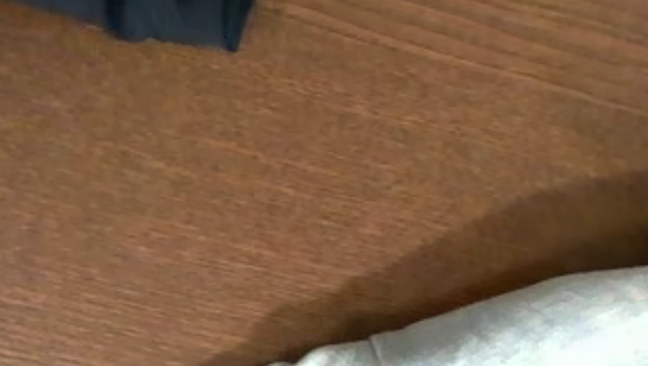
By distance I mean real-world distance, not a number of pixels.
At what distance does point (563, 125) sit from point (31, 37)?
17.6 centimetres

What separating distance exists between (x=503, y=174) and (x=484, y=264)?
30 mm

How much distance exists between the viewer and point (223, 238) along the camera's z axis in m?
0.225

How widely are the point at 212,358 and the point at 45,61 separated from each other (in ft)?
0.358

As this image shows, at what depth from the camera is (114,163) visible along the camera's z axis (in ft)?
0.748

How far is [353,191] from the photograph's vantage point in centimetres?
22.5

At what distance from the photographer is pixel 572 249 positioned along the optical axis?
22.1 cm

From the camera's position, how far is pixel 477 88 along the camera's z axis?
22.7cm

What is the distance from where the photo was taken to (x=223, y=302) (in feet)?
0.731

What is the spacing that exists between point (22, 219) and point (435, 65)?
14.0cm

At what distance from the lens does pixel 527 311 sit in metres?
0.208

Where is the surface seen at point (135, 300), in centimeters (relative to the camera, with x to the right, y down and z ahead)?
(-5.8, 3.7, 22.4)

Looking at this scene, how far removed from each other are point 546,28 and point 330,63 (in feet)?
0.242

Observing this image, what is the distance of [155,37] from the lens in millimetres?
218

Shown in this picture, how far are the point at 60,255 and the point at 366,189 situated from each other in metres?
0.098

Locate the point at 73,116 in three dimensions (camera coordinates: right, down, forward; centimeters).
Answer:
(-7.9, -2.1, 23.0)

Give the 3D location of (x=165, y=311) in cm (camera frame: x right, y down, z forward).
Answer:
(-4.9, 4.0, 22.3)

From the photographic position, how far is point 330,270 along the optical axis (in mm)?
223
